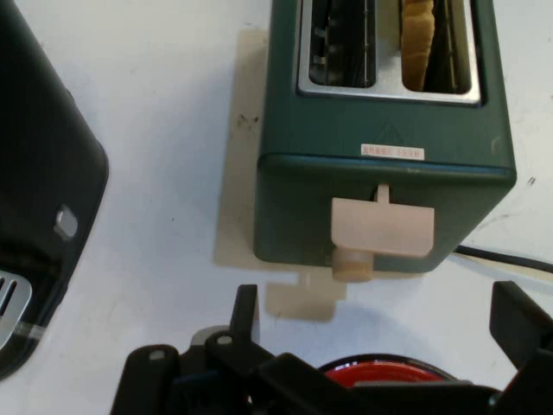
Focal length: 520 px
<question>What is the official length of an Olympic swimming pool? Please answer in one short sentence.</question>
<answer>An Olympic swimming pool is 50 metres long.</answer>
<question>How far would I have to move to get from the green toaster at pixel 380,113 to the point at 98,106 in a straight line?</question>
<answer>28.0 cm</answer>
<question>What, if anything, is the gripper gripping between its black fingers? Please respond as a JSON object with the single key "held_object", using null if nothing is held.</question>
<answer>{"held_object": null}</answer>
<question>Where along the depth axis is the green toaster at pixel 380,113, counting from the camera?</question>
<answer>26.1 cm</answer>
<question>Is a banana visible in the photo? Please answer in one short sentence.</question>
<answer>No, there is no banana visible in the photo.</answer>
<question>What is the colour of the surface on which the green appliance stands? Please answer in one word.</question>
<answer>White</answer>
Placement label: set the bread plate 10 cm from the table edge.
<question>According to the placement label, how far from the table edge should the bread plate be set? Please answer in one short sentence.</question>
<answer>The bread plate should be set 10 cm from the table edge.</answer>
